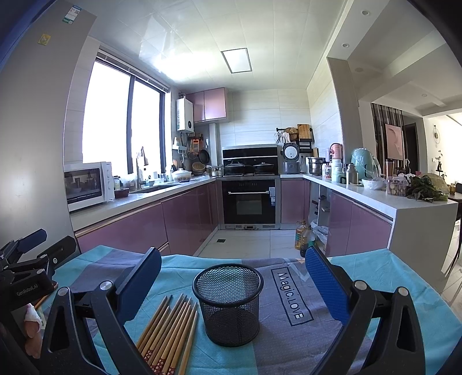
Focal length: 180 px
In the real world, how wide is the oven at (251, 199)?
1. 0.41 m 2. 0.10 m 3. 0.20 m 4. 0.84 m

4

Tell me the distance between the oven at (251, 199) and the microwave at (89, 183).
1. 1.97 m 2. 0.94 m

1

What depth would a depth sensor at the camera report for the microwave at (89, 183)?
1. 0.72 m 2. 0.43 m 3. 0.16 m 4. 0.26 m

1

